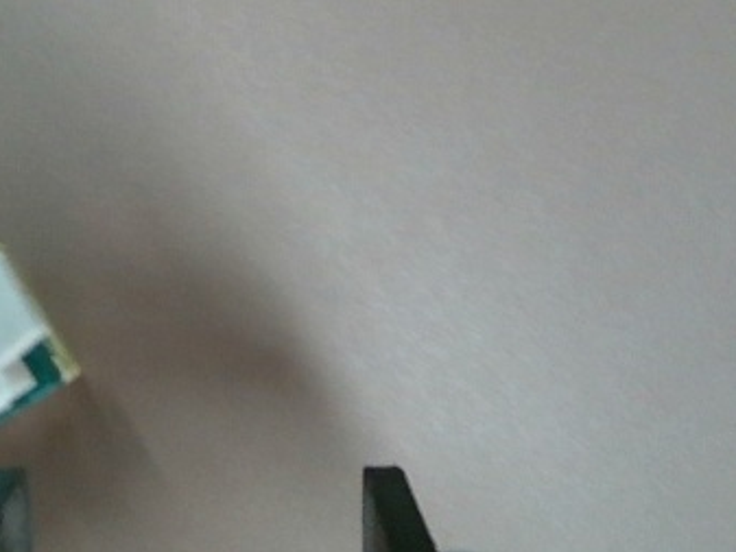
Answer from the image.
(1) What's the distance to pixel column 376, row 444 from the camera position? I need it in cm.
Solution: It's roughly 24.8 cm from the lens.
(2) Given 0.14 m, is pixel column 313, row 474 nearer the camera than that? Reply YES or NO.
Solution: NO
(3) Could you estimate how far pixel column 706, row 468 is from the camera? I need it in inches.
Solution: Approximately 10.3 in.
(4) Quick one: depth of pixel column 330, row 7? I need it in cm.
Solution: Looks like 24.2 cm.
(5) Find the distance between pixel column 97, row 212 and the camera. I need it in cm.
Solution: Roughly 23.4 cm.
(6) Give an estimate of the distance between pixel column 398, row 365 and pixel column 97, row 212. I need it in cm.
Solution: It's about 9.7 cm.
